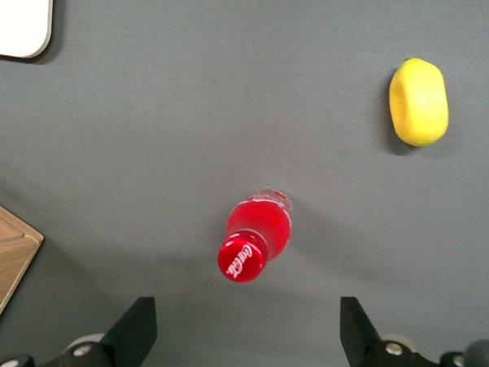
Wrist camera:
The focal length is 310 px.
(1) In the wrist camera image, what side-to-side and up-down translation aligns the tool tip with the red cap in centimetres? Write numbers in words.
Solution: zero centimetres to the left, two centimetres up
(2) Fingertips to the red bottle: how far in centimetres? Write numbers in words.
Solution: seven centimetres
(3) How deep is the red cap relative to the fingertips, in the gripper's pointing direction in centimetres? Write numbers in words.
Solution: two centimetres
